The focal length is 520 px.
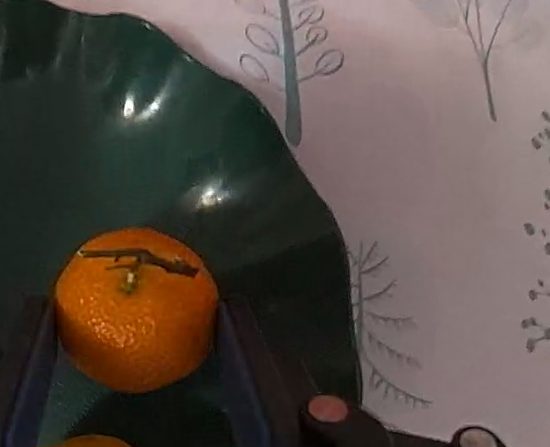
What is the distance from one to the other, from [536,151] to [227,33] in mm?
142

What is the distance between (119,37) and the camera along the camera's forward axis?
156 mm

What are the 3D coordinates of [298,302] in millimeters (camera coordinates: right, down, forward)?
(7, 22, 148)

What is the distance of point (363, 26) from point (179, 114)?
0.317 feet

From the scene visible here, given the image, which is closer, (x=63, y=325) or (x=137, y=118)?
(x=63, y=325)

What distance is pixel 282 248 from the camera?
0.151 metres

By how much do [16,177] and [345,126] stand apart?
119 mm

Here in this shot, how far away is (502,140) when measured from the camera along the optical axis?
0.665 ft

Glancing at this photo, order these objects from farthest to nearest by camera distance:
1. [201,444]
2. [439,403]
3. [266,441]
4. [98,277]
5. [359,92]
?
[359,92], [439,403], [201,444], [98,277], [266,441]

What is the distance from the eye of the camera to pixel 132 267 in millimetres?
109

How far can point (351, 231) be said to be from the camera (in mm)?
180

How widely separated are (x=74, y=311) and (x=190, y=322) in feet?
0.085

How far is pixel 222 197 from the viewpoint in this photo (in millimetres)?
157

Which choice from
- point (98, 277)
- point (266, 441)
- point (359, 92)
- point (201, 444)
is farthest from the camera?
point (359, 92)

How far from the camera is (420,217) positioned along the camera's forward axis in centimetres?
18.6

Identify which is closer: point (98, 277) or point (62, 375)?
point (98, 277)

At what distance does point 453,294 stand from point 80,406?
131mm

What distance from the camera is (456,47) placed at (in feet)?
0.696

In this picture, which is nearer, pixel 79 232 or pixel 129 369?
pixel 129 369

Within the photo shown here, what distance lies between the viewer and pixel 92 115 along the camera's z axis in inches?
6.27

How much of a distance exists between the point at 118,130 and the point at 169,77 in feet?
0.078

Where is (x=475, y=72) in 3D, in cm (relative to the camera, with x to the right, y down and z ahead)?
(9.1, -6.2, 21.0)

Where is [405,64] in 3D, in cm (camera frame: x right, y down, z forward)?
(5.7, -6.3, 20.4)
